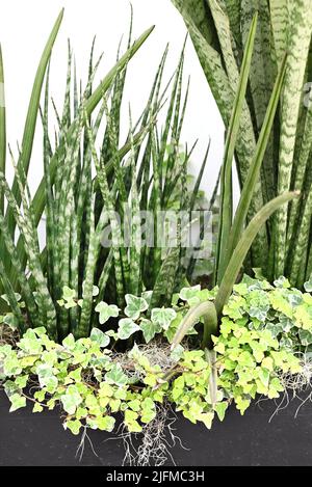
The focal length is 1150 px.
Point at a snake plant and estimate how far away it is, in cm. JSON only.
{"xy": [235, 226], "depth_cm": 178.8}
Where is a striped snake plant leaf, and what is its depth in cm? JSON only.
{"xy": [231, 155], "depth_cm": 178.8}
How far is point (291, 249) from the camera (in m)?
1.956
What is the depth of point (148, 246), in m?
1.972
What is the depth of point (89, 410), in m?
1.775
